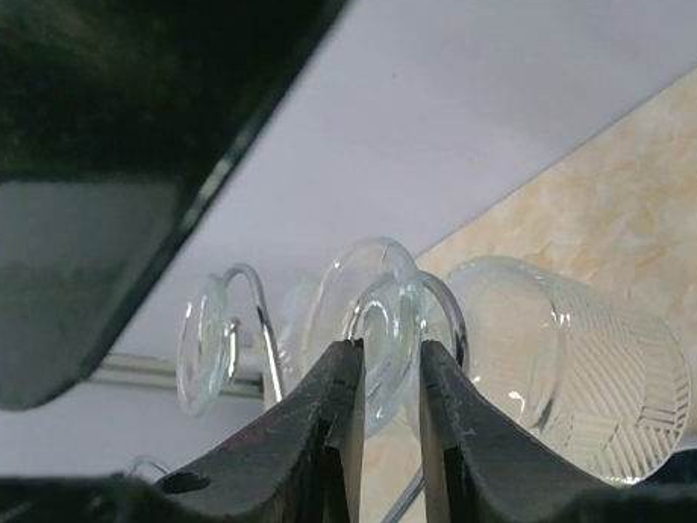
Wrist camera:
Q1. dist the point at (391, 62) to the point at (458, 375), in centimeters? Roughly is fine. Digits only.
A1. 38

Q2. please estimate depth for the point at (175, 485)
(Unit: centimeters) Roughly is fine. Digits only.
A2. 7

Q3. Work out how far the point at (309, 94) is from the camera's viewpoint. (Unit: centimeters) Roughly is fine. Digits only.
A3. 48

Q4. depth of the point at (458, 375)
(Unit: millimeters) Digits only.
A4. 116

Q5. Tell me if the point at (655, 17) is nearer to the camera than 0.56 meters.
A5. Yes.

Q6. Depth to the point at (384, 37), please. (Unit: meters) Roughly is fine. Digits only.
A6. 0.44

